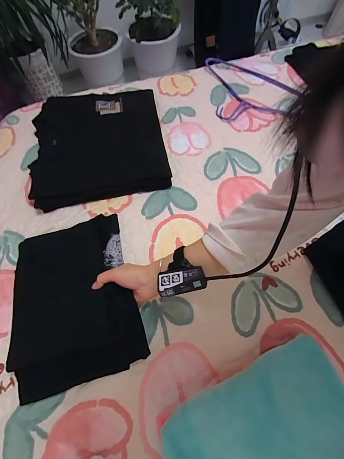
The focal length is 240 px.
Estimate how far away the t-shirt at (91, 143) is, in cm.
63.4
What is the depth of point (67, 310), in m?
0.411
